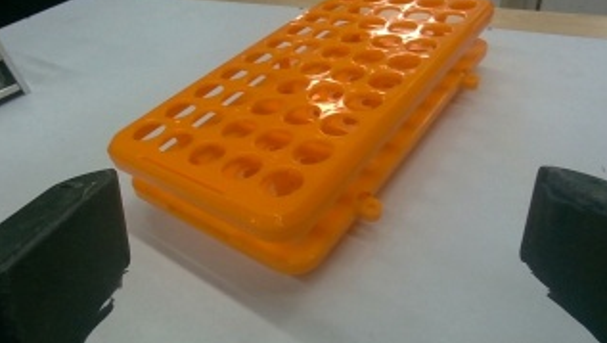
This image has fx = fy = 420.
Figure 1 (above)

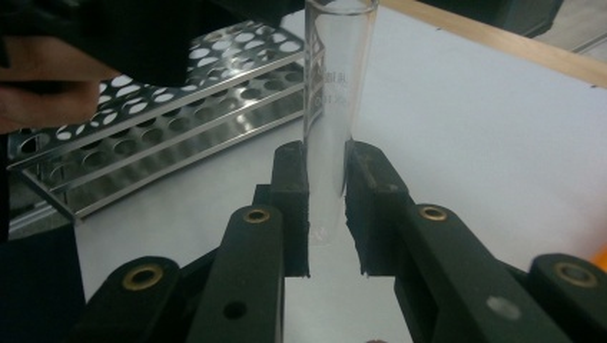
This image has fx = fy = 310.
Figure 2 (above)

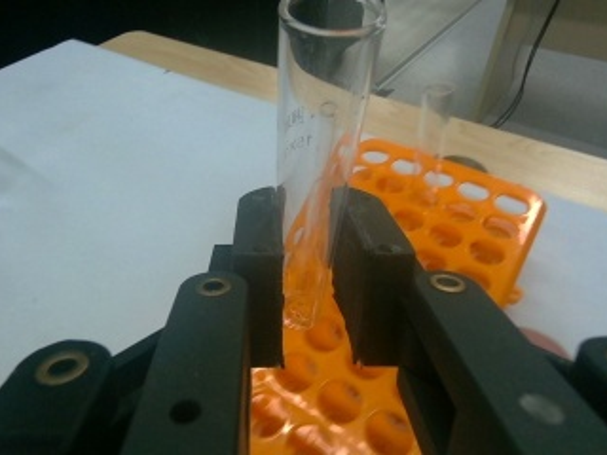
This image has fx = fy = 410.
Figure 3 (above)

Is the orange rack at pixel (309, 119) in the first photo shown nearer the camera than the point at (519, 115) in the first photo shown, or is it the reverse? The orange rack at pixel (309, 119) in the first photo shown.
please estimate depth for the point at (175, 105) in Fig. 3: ~16.9 in.
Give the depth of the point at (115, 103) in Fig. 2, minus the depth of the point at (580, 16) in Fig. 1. -6.5 in.
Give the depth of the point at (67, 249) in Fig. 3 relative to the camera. ~11.5 in.
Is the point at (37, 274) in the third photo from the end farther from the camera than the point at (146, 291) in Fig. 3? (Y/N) N.
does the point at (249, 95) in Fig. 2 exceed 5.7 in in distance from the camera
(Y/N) Y.
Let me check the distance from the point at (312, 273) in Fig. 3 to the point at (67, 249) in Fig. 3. ~10.5 in.
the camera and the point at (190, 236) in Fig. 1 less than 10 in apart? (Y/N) Y.
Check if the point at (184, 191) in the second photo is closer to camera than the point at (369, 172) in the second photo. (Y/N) N.
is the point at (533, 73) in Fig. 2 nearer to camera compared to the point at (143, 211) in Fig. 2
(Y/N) N.
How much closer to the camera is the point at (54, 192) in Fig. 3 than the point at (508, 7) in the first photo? 43.1 in.
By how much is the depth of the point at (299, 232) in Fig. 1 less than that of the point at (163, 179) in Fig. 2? 4.8 in.
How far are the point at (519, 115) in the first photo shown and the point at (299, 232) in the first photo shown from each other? ~7.3 in.
